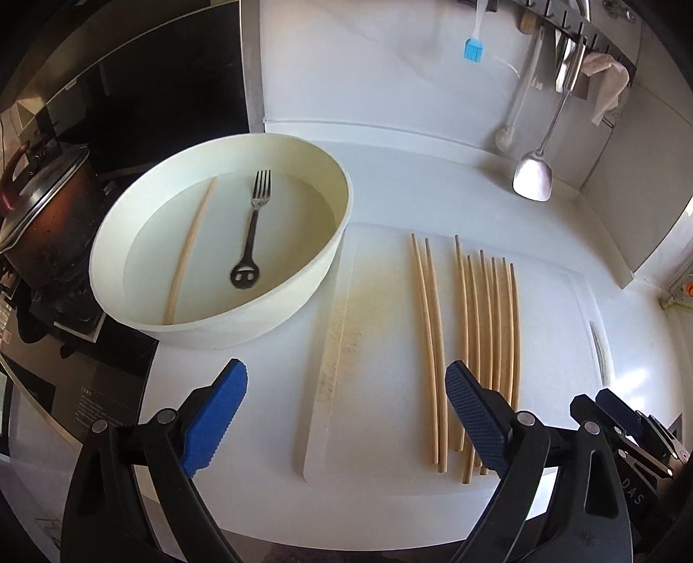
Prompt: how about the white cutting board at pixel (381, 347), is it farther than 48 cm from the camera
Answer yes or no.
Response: no

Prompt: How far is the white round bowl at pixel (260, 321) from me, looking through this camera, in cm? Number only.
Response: 18.9

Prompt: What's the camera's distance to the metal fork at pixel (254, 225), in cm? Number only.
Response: 26.7

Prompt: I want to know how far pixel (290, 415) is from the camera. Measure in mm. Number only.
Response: 192

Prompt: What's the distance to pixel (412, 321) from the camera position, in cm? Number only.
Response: 23.7

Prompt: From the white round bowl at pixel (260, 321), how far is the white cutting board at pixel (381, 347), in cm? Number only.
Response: 10.3

